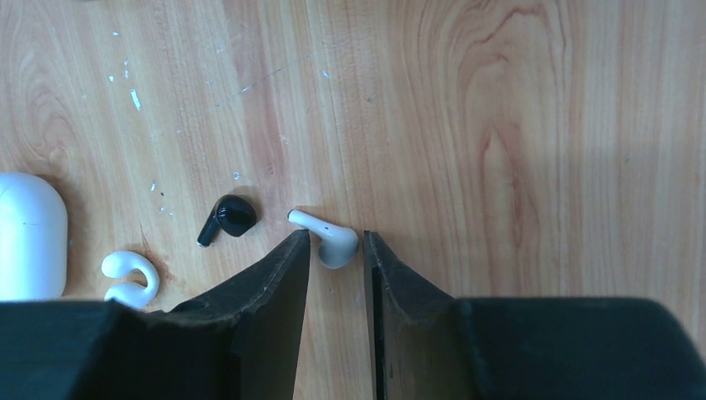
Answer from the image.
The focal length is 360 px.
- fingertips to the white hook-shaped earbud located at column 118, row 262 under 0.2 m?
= yes
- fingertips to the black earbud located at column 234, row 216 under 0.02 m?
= no
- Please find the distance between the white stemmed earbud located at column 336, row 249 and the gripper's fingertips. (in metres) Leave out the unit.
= 0.004
